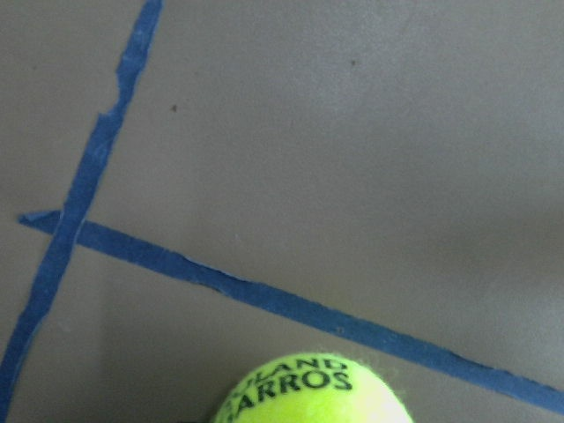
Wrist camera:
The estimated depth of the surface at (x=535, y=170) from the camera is 6.8 in.
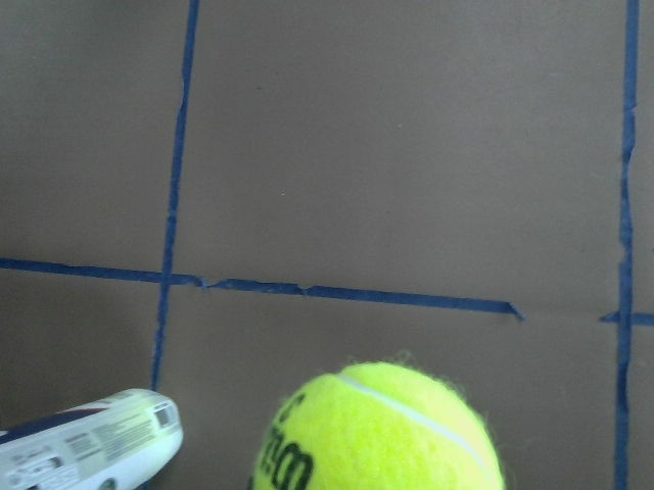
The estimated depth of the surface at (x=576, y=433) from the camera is 14.8 in.
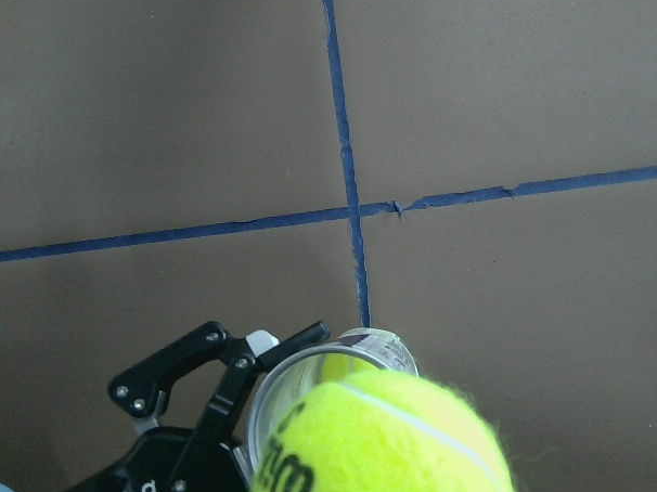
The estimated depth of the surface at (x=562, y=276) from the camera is 15.8 in.
